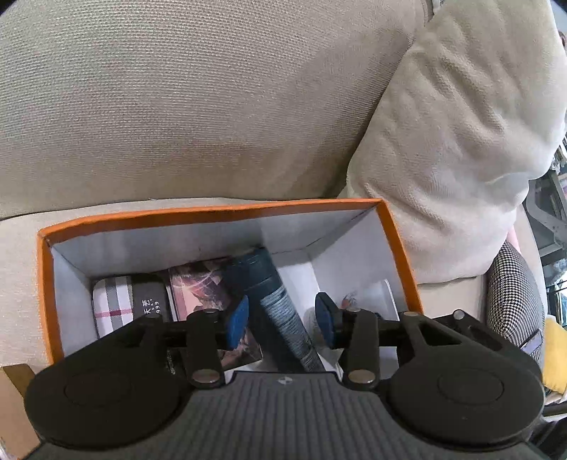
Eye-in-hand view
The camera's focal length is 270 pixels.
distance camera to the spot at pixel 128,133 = 6 inches
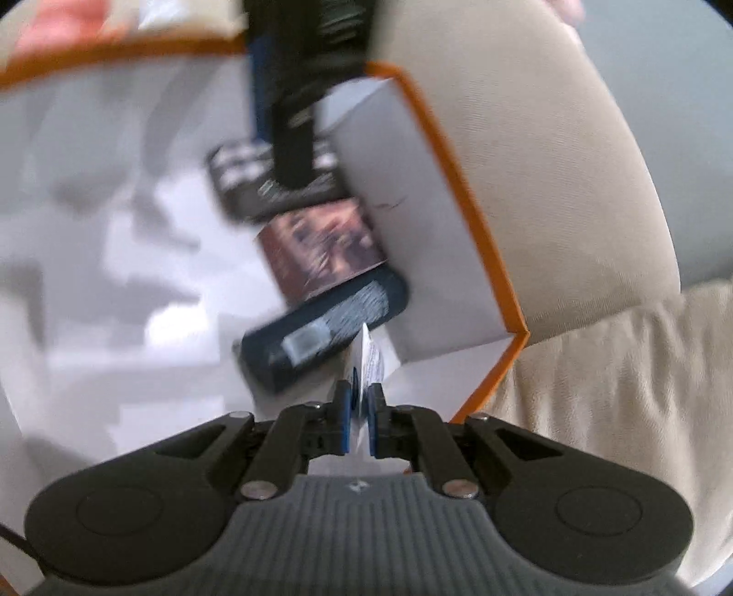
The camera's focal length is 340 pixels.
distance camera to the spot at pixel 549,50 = 9 inches
